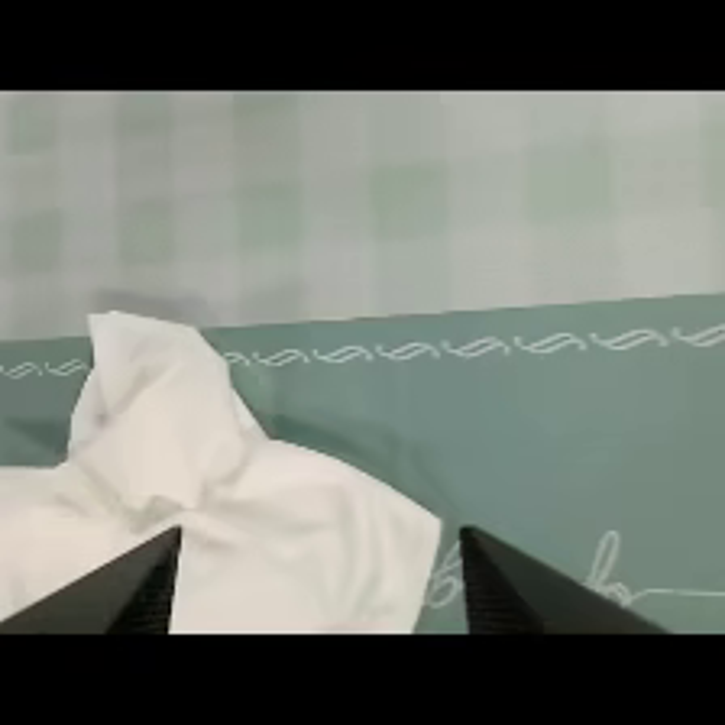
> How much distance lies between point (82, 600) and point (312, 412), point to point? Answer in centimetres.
26
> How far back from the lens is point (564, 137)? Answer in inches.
14
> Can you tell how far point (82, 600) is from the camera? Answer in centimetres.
14
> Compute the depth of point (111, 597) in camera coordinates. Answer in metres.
0.15
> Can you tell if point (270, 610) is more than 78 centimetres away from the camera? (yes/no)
no
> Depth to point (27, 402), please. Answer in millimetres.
475
